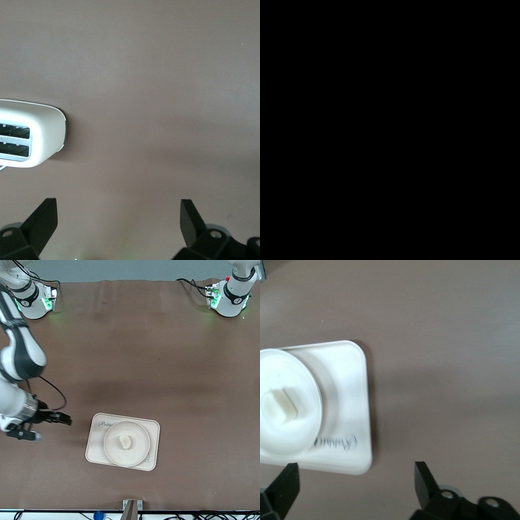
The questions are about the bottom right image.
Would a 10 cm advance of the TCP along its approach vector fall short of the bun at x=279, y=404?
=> Yes
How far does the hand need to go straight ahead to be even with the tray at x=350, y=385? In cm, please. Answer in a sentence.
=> The along-axis distance from the fingertips to the tray at x=350, y=385 works out to 18.9 cm.
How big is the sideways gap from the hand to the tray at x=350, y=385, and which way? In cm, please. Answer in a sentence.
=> The arm's lateral step to align the jaws with the tray at x=350, y=385 is 2.1 cm left.
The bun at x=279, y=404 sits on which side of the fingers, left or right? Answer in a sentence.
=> Aligning the TCP with the bun at x=279, y=404 requires a shift to the left.
